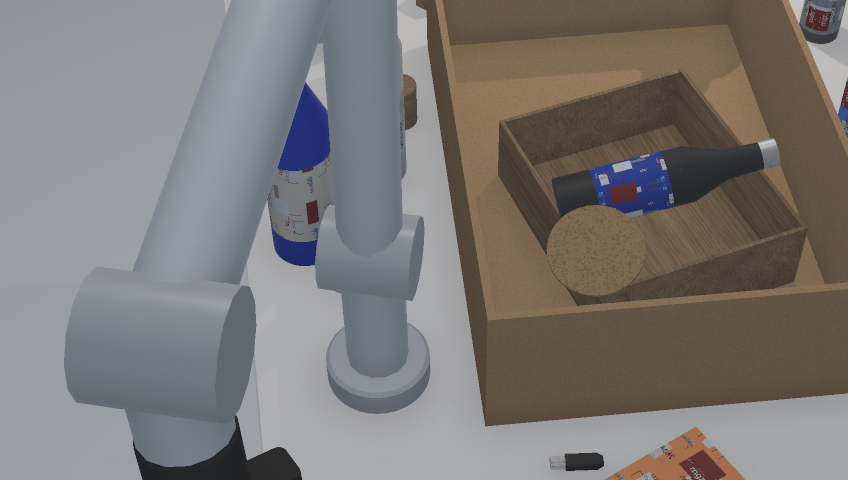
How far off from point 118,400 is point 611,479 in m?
0.685

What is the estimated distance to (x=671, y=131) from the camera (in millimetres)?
1736

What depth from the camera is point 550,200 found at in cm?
154.6

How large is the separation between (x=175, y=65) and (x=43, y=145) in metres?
0.342

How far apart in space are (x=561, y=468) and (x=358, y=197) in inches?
14.05

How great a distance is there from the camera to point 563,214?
147.4cm

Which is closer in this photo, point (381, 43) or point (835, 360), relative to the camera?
point (381, 43)

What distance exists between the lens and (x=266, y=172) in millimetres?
885

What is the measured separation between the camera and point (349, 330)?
56.04 inches

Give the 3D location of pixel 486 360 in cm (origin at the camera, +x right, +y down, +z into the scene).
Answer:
(6.0, 11.6, 138.1)

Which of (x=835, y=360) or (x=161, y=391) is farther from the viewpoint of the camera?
(x=835, y=360)

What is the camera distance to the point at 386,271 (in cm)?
132.5

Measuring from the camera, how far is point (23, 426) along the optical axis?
8.083 ft

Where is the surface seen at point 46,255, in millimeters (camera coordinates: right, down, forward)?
(-715, 29, 2728)

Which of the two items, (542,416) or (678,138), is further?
(678,138)

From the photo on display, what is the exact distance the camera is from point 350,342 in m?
1.438

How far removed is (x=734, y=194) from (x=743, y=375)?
28.0 cm
